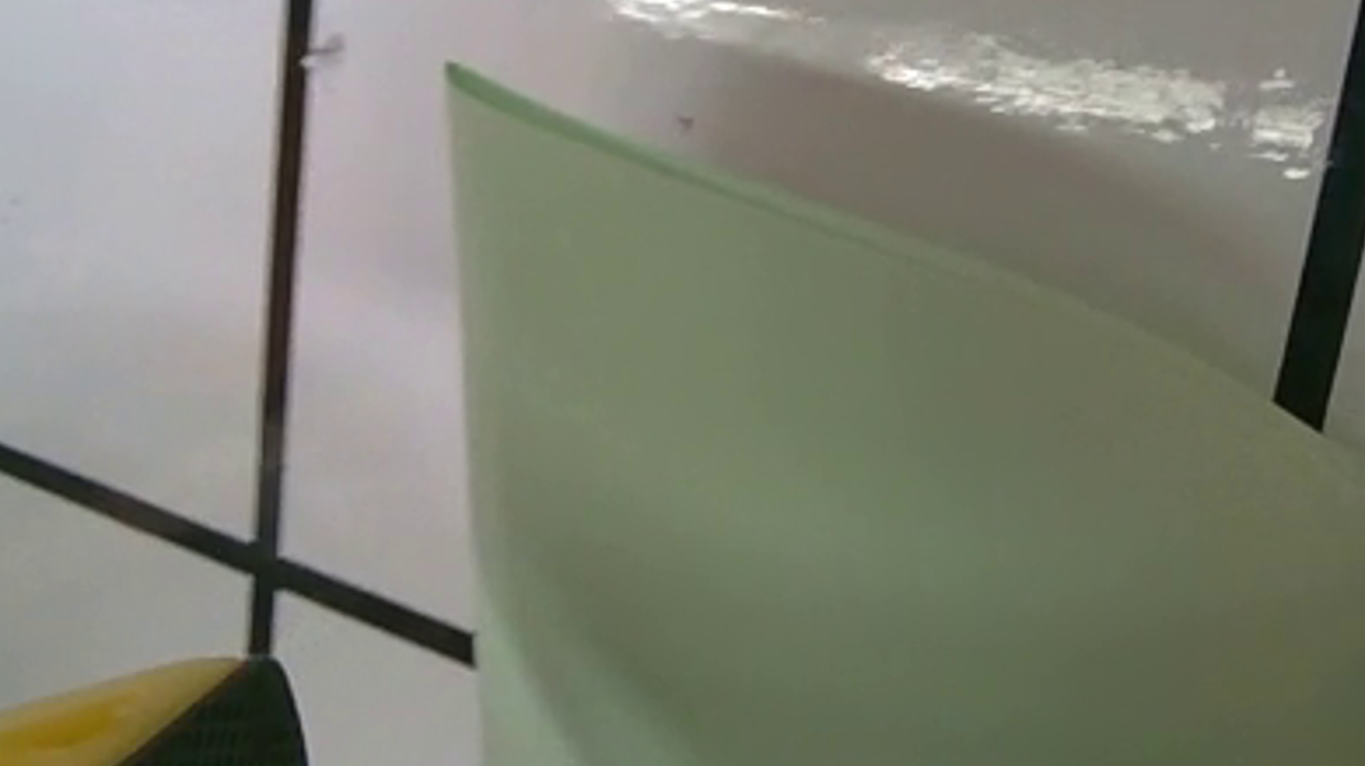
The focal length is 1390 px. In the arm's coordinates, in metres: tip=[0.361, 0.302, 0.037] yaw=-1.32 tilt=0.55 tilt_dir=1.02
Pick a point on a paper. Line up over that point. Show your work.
Paper: pixel (974, 690)
Spot straight below the gripper: (1000, 609)
Gap right in the picture ~ -0.003 m
Gap up in the picture ~ -0.008 m
Picture right, in the arm's axes = (cos(yaw), sin(yaw)) = (cos(-1.32), sin(-1.32)) = (0.248, -0.969)
Picture up, in the arm's axes = (-sin(yaw), cos(yaw)) = (0.969, 0.248)
Move = gap right * picture right + gap up * picture up = -0.003 * (0.248, -0.969) + (-0.008) * (0.969, 0.248) = (-0.008, 0.001) m
New position = tip + move = (0.361, 0.302) + (-0.008, 0.001) = (0.353, 0.303) m
Length of the move = sqrt((-0.008)**2 + 0.001**2) = 0.008 m
Lined up before the move (within 0.02 m)? 0.008 < 0.02, so yes
